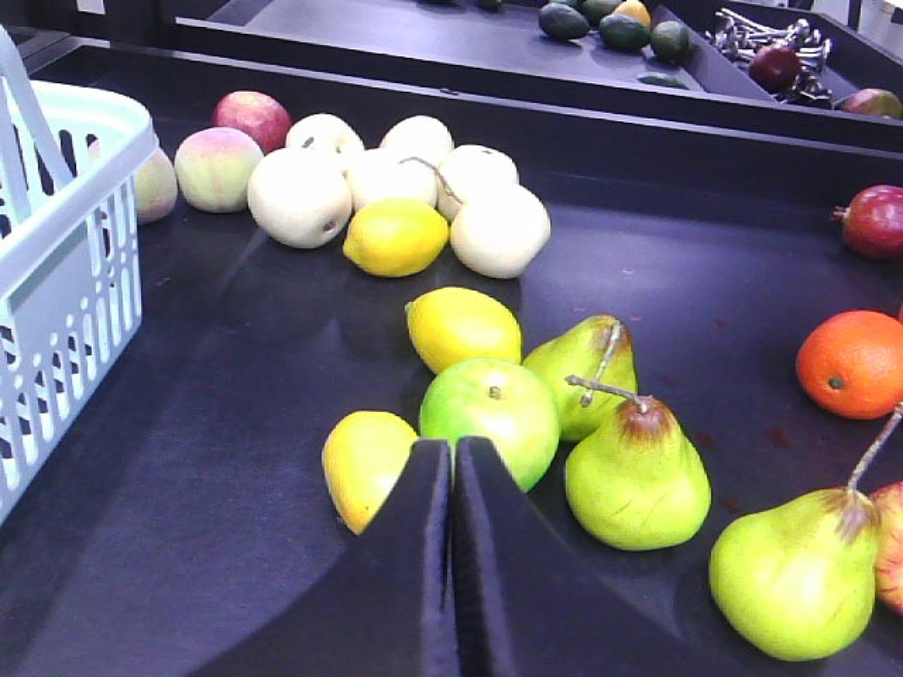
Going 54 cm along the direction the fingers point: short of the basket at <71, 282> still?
No.
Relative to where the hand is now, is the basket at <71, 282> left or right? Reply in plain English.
The answer is left.
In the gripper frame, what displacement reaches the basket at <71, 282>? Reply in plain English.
Shift 19.5 cm left, 4.5 cm down and 25.1 cm forward.
